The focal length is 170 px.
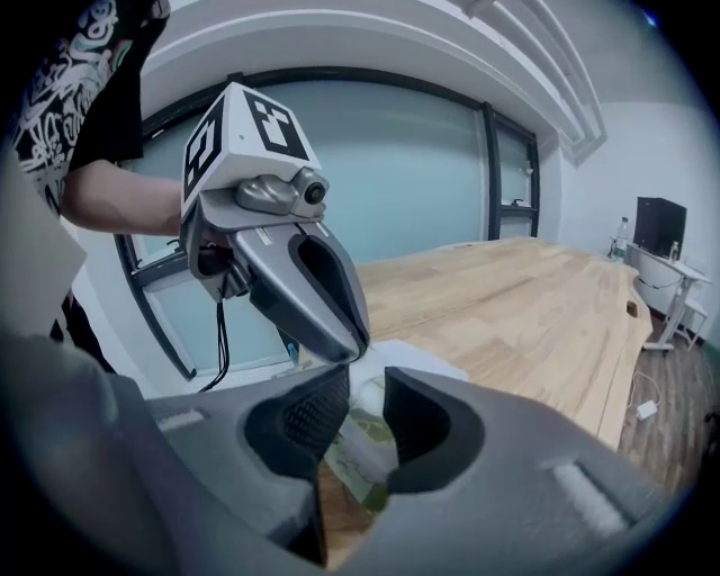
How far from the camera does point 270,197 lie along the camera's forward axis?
4.08 inches

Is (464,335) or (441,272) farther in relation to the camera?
(441,272)

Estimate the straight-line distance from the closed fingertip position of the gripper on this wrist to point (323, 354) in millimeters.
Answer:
23

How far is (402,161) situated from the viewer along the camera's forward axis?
0.89m

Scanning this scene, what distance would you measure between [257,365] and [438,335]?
3.795ft

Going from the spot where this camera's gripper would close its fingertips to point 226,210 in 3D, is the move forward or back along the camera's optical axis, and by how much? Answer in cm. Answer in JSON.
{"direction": "back", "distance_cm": 2.0}

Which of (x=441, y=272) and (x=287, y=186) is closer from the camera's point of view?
(x=287, y=186)

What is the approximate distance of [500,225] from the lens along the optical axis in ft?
3.85

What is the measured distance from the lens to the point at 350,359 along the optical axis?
114 millimetres

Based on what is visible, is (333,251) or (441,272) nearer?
(333,251)

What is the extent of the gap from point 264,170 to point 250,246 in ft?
0.19

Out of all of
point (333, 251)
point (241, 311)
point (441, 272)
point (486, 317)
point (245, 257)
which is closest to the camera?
point (245, 257)

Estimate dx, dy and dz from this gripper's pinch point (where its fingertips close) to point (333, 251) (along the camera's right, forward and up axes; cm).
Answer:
(-1.9, 3.7, 8.1)

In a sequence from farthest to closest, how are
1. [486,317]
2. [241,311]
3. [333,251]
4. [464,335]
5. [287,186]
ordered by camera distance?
1. [241,311]
2. [486,317]
3. [464,335]
4. [333,251]
5. [287,186]

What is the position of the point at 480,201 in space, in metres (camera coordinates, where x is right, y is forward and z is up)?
(0.962, 1.165, 0.672)

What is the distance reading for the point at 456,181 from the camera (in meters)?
1.04

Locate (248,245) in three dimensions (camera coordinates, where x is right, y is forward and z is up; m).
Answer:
(-0.073, 0.094, 0.024)

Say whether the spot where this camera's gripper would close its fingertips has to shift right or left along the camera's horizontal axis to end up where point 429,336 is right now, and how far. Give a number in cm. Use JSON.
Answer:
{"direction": "right", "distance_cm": 10.4}

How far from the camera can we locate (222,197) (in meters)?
0.09

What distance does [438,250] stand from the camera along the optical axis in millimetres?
707

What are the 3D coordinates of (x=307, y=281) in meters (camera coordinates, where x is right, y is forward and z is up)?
(-0.038, 0.112, 0.001)

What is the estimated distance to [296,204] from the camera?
0.399 ft

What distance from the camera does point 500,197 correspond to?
1.08 m

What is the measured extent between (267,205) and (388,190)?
99.4cm

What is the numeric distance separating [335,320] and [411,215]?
1080 millimetres

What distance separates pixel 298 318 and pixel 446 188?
1.31 metres
